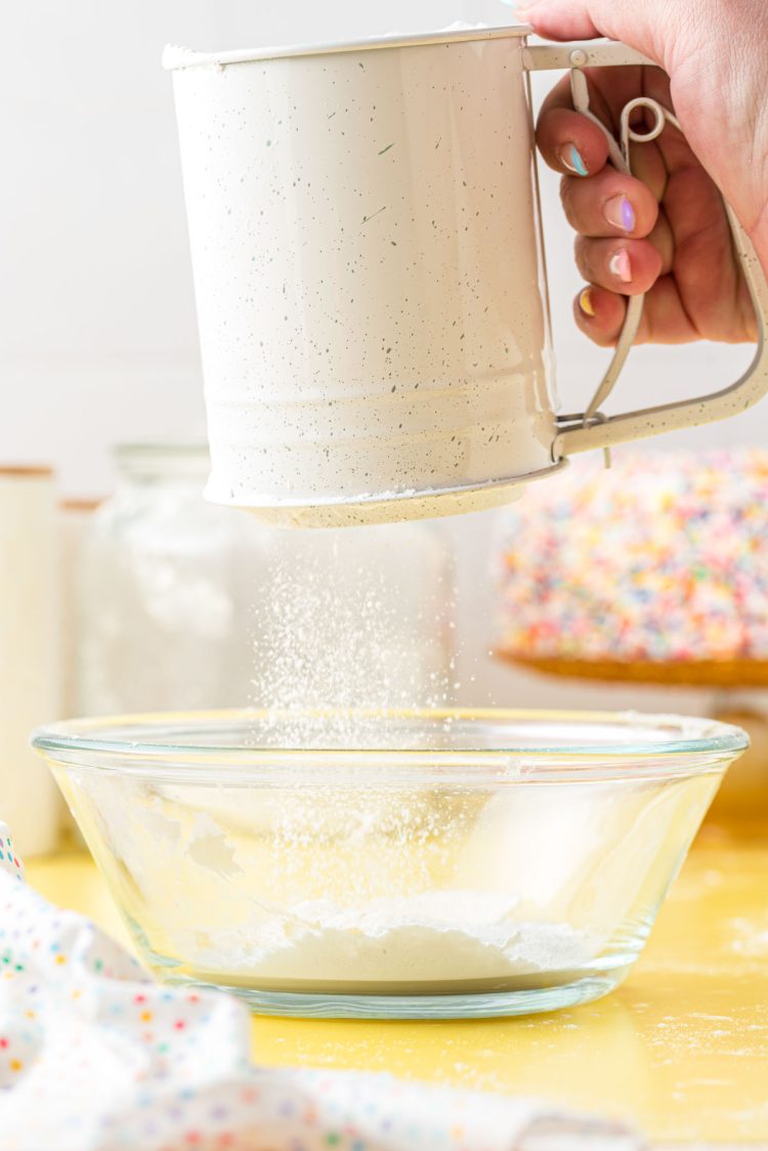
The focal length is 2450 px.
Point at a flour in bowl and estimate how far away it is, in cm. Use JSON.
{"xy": [399, 945], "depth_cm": 71.0}
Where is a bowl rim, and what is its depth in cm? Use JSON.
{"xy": [243, 754], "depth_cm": 71.9}
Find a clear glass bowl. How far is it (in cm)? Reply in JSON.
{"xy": [390, 848], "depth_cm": 72.5}
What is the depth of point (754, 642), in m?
1.055
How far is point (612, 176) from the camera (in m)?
0.751
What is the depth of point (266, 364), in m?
0.680
